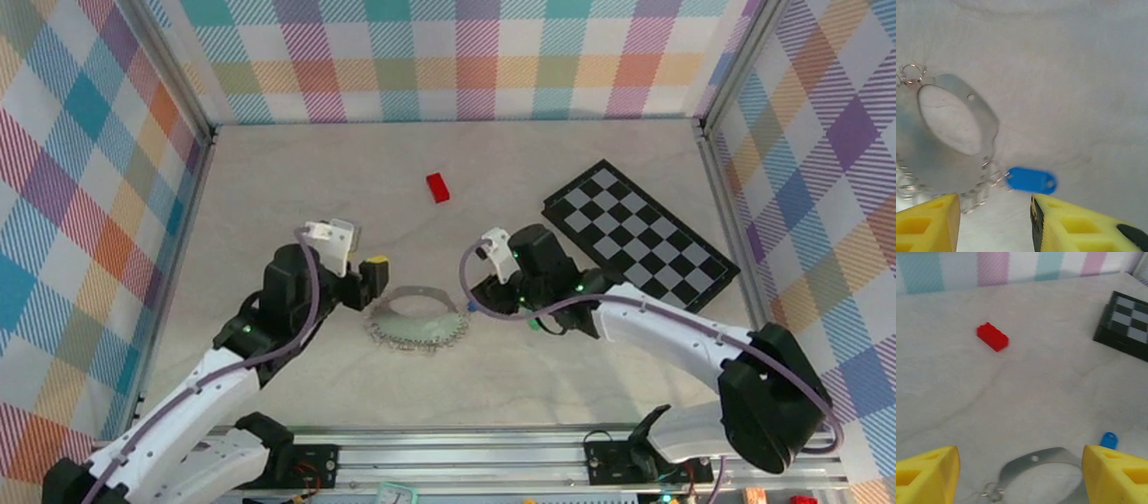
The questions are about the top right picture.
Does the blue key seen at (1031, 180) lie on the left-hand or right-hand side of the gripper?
right

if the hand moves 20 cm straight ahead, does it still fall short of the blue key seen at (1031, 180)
nope

